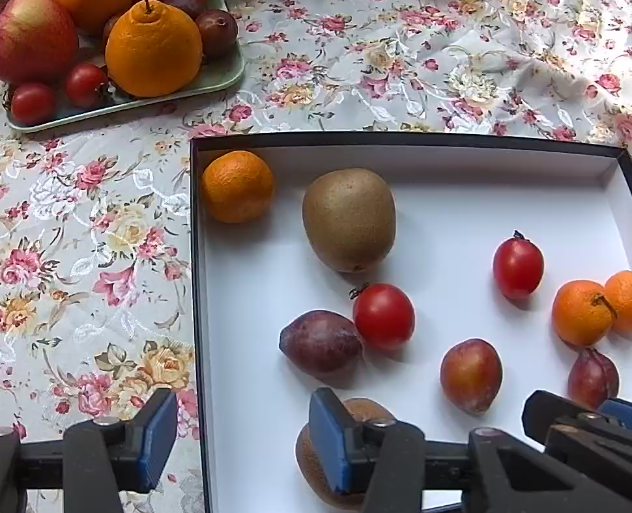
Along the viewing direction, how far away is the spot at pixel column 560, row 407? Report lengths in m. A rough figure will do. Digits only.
0.15
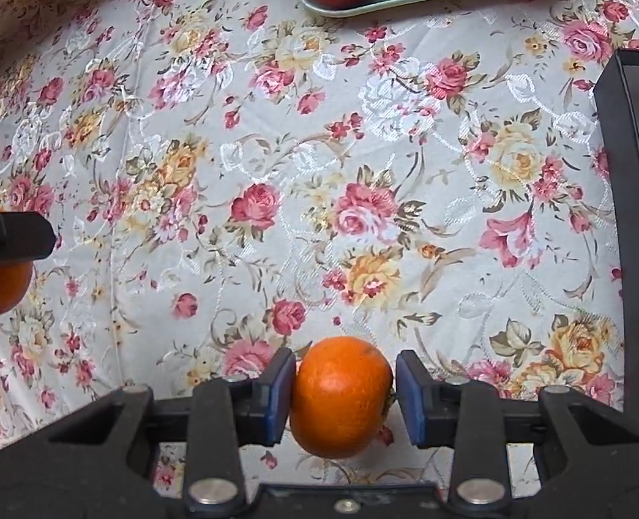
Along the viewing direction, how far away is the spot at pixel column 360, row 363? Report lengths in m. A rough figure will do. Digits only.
0.13
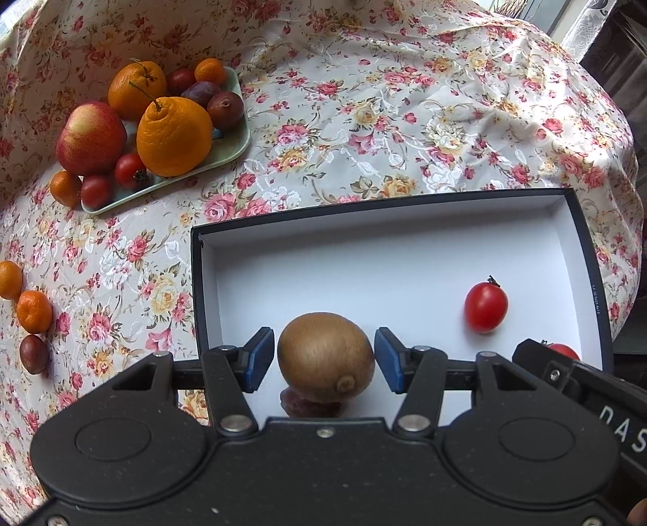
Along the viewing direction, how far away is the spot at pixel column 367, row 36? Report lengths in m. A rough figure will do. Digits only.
0.30
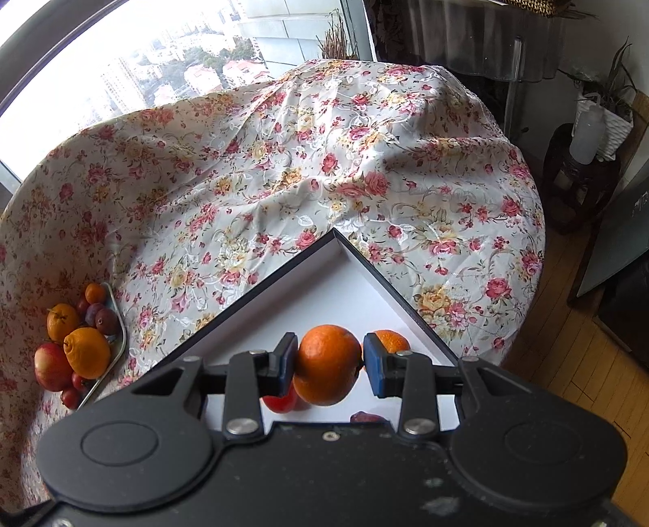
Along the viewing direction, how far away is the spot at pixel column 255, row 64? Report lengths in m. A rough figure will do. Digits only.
2.98
